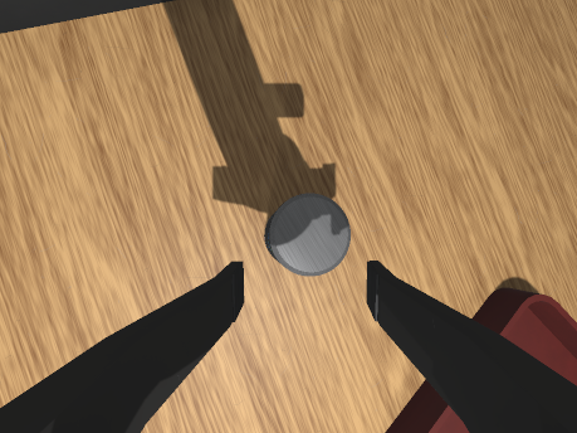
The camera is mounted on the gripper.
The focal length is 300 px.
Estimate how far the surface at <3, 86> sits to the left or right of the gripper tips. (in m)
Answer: Measured sideways from the fingers, the position of the surface at <3, 86> is 0.331 metres left.
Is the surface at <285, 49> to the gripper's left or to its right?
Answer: To center on the surface at <285, 49>, the arm must translate left.
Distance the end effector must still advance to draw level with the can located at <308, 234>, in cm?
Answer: The gripper's remaining advance to be level with the can located at <308, 234> is 10.7 centimetres.
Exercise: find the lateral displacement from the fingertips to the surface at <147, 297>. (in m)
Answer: The TCP must translate sideways to align with the surface at <147, 297>, by 0.175 metres left.
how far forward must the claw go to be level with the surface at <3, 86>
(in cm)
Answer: Along the gripper's pointing direction, the surface at <3, 86> lies ahead of the fingertips by 19.3 centimetres.
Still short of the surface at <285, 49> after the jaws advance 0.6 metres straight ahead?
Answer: no
